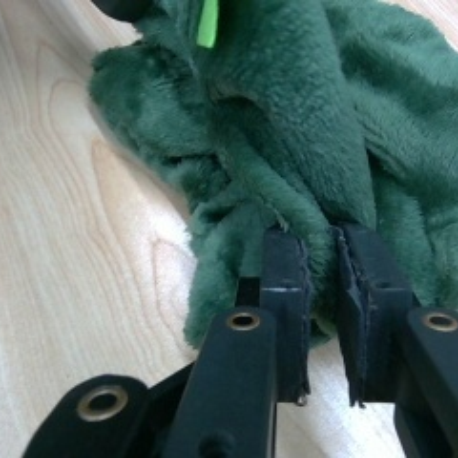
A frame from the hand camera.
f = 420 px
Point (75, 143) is 0.0 centimetres above the tabletop.
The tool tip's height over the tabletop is 4.1 centimetres.
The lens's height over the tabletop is 14.3 centimetres.
